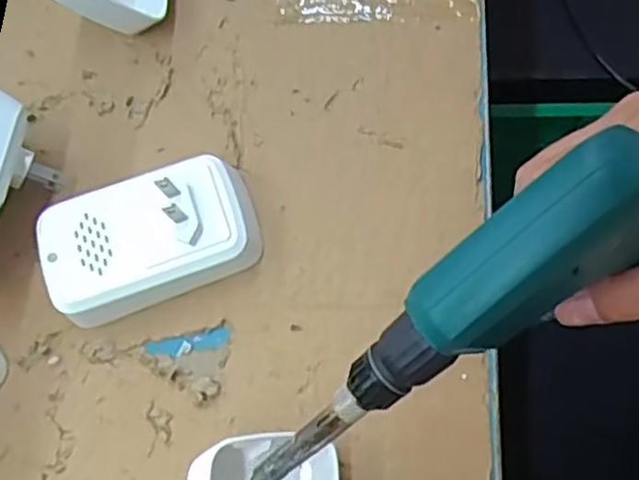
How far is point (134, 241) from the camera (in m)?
0.30
